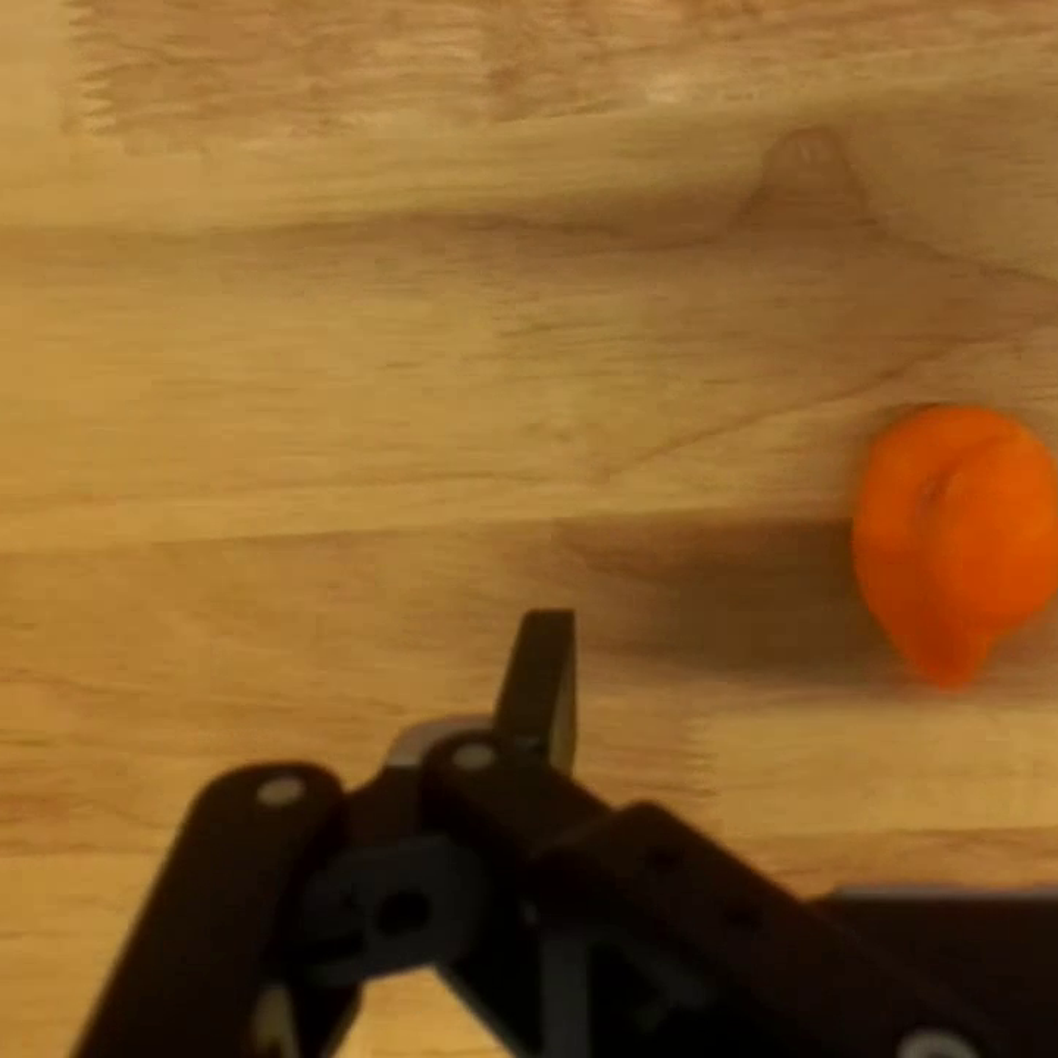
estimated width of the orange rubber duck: 1.6 inches
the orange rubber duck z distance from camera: 6.9 inches
